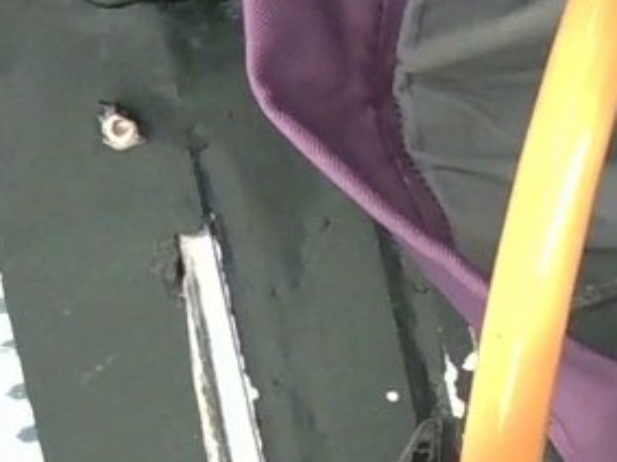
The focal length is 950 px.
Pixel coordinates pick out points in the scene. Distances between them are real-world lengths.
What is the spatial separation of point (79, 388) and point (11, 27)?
3.60 inches

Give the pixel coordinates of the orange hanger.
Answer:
(543,266)

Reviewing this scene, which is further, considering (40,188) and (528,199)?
(40,188)

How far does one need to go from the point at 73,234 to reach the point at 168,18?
59 mm

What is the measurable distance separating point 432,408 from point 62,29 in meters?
0.132

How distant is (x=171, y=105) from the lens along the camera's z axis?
0.814 feet

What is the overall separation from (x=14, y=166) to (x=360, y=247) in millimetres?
89

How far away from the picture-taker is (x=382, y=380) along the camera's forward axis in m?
0.234

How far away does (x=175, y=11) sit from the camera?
25.0cm

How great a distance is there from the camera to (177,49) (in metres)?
0.249

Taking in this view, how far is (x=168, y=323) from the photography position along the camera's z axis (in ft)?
0.800

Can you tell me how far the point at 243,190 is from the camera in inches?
9.59

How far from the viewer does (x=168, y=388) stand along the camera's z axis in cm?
24.2

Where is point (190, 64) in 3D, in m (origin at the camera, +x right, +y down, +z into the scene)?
(-0.027, -0.040, 0.248)

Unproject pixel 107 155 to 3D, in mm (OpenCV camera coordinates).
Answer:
(-48, -18, 250)

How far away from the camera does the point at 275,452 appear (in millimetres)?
237

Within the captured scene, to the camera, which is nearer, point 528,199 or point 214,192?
point 528,199
